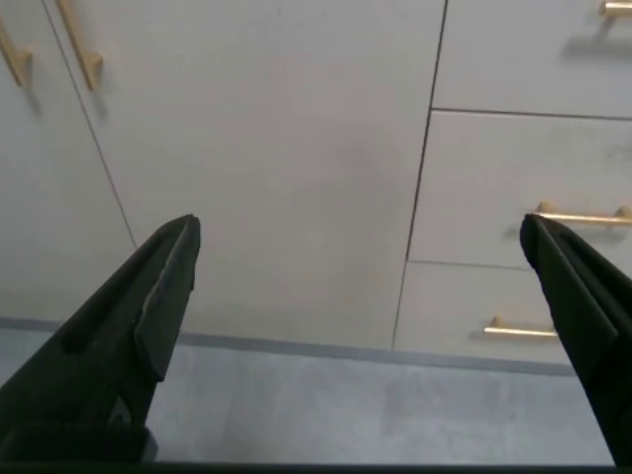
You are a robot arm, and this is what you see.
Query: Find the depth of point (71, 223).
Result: about 65.2 centimeters
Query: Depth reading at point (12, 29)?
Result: about 45.0 centimeters
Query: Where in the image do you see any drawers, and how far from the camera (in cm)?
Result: (570, 184), 48.9 centimeters
